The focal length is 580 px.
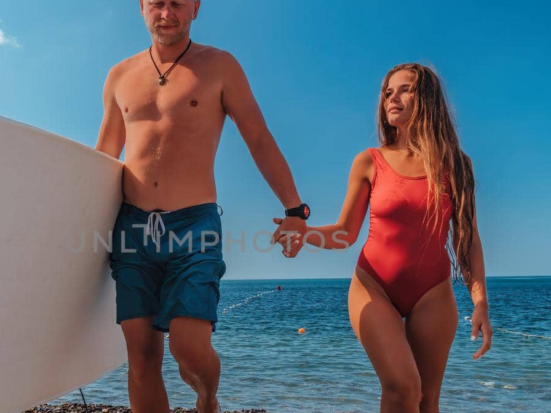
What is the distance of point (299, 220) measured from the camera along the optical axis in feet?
9.07

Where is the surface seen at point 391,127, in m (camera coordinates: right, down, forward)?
(0.58, -0.40, 3.06)

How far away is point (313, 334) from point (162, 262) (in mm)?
15038

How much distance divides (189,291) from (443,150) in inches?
53.2

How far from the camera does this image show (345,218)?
9.44 feet

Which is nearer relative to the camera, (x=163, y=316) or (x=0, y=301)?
(x=0, y=301)

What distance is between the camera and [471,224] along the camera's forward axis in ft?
9.30

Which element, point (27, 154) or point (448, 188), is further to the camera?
point (448, 188)

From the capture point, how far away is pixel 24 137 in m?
1.99

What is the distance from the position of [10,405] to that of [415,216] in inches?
75.4

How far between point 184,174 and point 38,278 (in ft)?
2.58

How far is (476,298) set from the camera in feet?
9.25

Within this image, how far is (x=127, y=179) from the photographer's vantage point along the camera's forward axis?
2.65 m

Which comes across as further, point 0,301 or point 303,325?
point 303,325

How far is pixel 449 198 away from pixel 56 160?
1.77 m

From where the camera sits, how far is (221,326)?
64.4 ft

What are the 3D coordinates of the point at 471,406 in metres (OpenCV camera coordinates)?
(2.40, 2.49, 7.38)

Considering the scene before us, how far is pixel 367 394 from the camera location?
8002 millimetres

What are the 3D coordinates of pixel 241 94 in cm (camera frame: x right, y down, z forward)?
(-17, -52, 272)

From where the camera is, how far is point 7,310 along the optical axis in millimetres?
2009

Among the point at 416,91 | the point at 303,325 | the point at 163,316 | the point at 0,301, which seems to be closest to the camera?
the point at 0,301

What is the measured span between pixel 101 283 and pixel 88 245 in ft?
0.90

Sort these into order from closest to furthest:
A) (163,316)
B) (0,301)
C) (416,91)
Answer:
1. (0,301)
2. (163,316)
3. (416,91)
